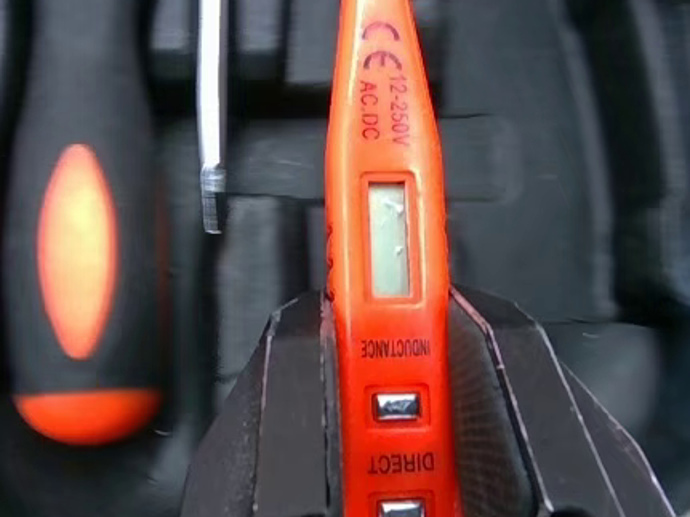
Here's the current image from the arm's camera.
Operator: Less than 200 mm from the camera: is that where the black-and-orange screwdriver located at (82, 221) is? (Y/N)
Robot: Y.
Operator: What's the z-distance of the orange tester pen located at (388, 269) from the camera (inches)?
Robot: I'd say 3.6 in.
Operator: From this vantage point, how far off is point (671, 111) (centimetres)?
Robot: 12.3 cm or so.
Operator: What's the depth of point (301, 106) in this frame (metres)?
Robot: I'd estimate 0.123 m.
